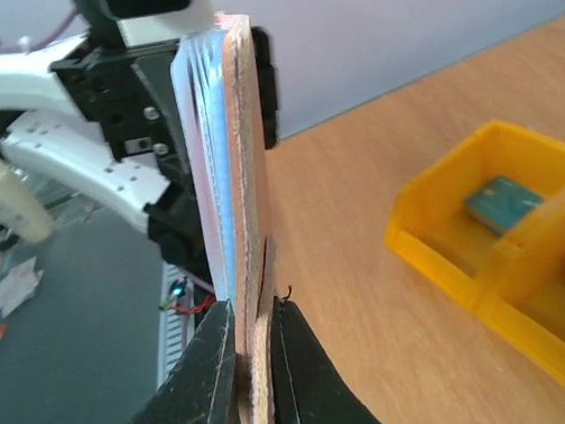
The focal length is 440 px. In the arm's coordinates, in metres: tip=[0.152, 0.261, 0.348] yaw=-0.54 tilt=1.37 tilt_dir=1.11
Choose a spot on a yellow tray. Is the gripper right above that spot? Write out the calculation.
Yellow tray: at (515, 279)
Spot straight below the gripper: (254, 323)
Error right in the picture ≈ 0.121 m
Error up in the picture ≈ 0.179 m
Picture right, in the arm's axes = (cos(yaw), sin(yaw)) = (cos(-0.54), sin(-0.54)) = (0.858, -0.514)
Picture up, in the arm's axes = (-sin(yaw), cos(yaw)) = (0.514, 0.858)
Move = error right * picture right + error up * picture up = 0.121 * (0.858, -0.514) + 0.179 * (0.514, 0.858) = (0.196, 0.091) m
Goal = tip + move = (0.152, 0.261) + (0.196, 0.091) = (0.348, 0.352) m
Distance to move = sqrt(0.196^2 + 0.091^2) = 0.216 m
Lined up (within 0.02 m)? 0.216 >= 0.02, so no
